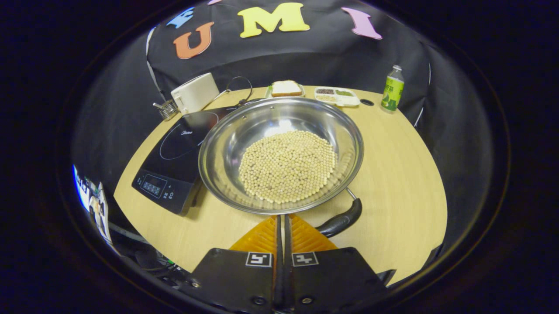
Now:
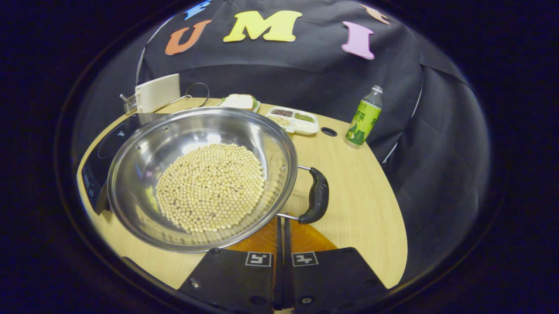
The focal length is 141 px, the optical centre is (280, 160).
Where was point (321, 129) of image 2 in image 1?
[360, 101]
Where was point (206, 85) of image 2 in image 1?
[245, 78]
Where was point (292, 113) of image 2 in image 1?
[333, 91]
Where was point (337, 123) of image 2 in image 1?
[371, 95]
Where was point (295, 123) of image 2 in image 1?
[340, 98]
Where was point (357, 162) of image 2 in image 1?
[395, 124]
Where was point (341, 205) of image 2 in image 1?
[392, 154]
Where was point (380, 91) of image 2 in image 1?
[399, 69]
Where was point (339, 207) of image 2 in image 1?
[391, 155]
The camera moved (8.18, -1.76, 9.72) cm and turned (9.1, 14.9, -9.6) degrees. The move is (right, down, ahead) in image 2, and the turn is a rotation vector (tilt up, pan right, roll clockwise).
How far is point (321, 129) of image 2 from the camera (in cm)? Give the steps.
Match in image 1: (360, 101)
Lens distortion: too large to triangulate
Estimated depth ~ 42.8 cm
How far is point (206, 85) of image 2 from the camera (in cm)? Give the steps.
Match in image 1: (245, 78)
Lens distortion: too large to triangulate
Estimated depth ~ 57.9 cm
